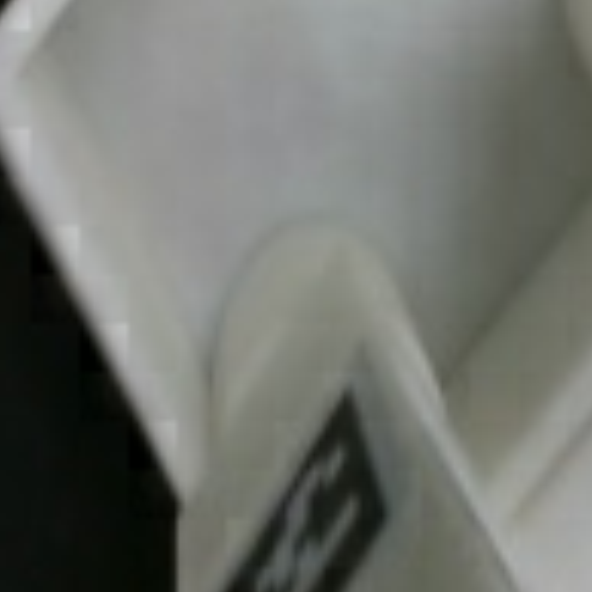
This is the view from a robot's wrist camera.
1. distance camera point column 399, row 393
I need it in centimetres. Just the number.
9.9
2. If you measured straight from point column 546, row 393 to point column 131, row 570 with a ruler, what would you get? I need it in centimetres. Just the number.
7.0
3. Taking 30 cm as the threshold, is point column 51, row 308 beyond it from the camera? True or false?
false
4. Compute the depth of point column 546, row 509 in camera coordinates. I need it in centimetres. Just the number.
13.8
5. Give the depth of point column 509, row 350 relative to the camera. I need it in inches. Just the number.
6.0
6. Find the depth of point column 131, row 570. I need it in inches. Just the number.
6.3
